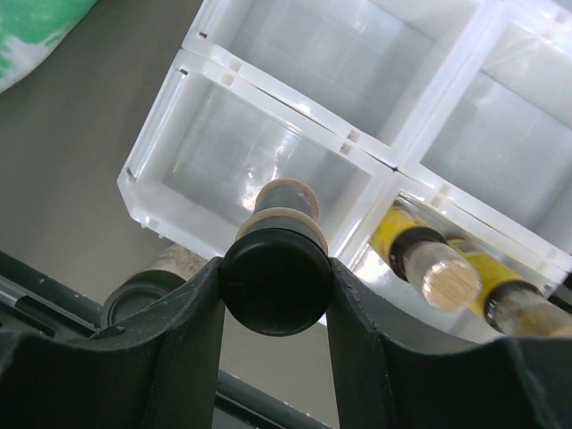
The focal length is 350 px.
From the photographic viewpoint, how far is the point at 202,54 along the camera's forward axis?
231mm

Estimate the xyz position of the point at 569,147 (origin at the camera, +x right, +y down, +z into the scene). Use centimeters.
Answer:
(24.3, -5.9, 29.6)

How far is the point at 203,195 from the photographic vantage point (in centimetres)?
31.7

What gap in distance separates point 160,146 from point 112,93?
80mm

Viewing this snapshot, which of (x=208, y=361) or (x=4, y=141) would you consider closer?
(x=208, y=361)

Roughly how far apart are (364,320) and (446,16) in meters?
0.247

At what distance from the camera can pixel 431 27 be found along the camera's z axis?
26.6 cm

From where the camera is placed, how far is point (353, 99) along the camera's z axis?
0.972 ft

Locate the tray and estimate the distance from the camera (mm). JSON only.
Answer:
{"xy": [161, 192], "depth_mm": 298}

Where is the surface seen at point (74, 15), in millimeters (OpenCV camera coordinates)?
(-165, -158, 271)

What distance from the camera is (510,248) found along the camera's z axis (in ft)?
0.781

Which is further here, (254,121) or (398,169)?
(254,121)

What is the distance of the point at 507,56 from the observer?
0.817 ft

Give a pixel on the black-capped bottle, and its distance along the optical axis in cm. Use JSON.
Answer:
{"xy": [284, 198], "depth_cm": 17.6}

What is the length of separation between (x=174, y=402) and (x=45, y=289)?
353 millimetres

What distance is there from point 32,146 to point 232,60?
221 millimetres

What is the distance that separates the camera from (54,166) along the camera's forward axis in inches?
12.55

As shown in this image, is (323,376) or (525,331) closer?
(525,331)

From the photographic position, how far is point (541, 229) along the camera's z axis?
30.2cm
